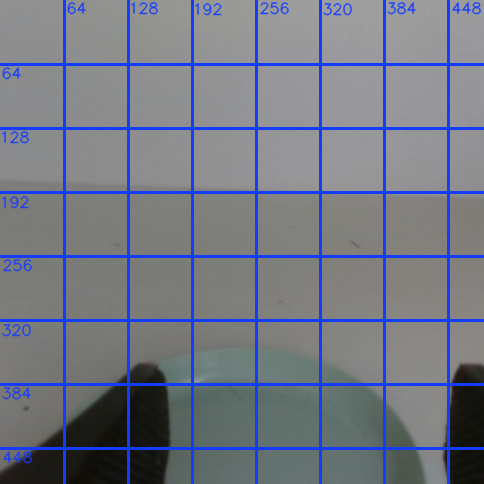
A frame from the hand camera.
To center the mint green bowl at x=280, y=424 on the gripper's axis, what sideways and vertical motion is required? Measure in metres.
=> Move 0.005 m left and 0.139 m down to align with the mint green bowl at x=280, y=424.
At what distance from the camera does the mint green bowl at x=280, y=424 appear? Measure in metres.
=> About 0.339 m.
